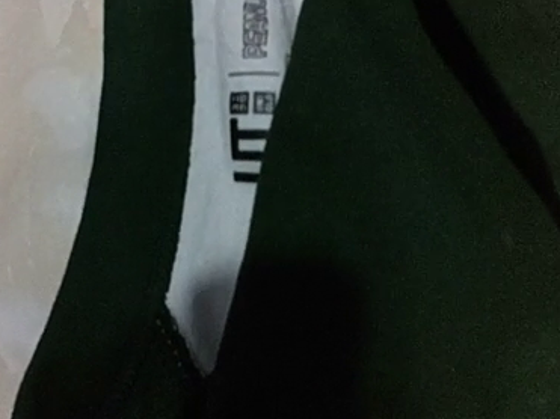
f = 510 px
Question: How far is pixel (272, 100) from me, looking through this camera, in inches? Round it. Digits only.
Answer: 4

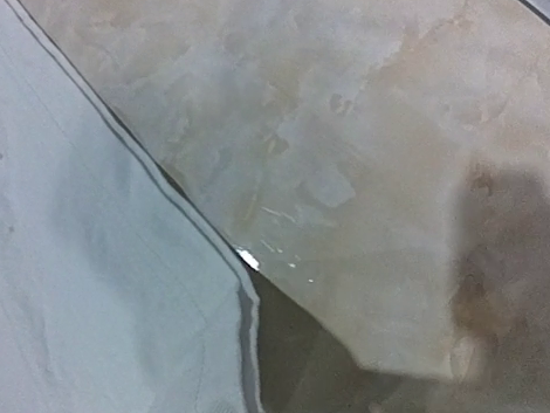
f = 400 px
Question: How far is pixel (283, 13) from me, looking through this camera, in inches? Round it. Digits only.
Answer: 6

